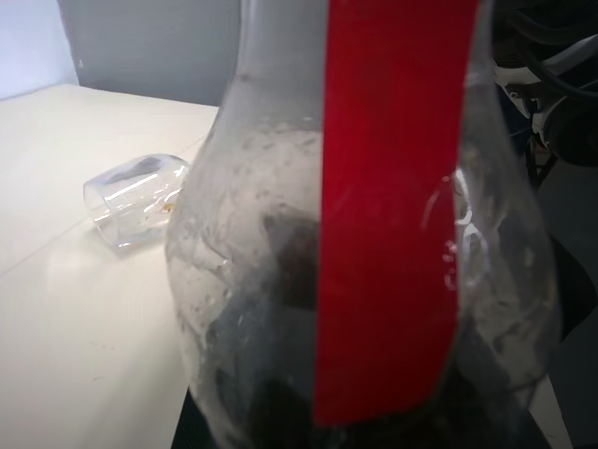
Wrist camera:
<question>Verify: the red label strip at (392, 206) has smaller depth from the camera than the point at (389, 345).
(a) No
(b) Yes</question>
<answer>a</answer>
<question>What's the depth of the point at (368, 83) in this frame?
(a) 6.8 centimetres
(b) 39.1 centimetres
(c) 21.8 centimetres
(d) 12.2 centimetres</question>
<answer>d</answer>
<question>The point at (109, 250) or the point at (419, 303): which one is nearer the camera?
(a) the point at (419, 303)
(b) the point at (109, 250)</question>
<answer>a</answer>
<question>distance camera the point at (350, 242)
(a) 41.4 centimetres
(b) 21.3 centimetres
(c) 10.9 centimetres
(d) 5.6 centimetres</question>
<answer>c</answer>
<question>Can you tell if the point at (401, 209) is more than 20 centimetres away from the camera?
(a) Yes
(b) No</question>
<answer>b</answer>
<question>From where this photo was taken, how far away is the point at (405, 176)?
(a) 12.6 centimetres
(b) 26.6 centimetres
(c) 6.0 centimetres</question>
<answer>a</answer>
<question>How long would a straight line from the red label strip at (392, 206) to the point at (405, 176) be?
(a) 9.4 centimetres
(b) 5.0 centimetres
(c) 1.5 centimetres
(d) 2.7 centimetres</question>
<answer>c</answer>
